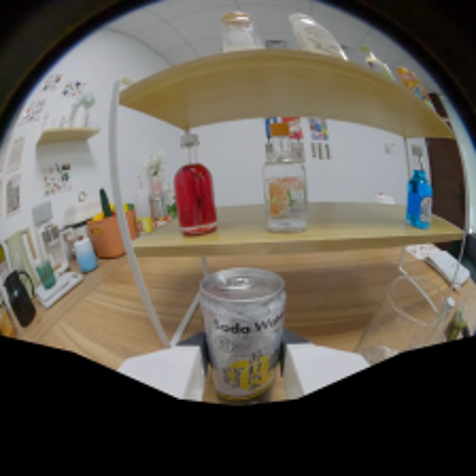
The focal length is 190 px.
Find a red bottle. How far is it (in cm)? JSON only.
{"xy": [196, 194], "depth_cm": 16.2}
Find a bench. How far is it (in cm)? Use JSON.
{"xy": [96, 330], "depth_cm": 23.0}
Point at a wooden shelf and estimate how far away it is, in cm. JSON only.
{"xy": [351, 224], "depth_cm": 16.8}
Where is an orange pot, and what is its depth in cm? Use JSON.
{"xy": [107, 234], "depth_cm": 52.5}
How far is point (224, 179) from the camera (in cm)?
192.0
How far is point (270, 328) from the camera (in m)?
0.09
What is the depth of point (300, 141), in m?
1.66
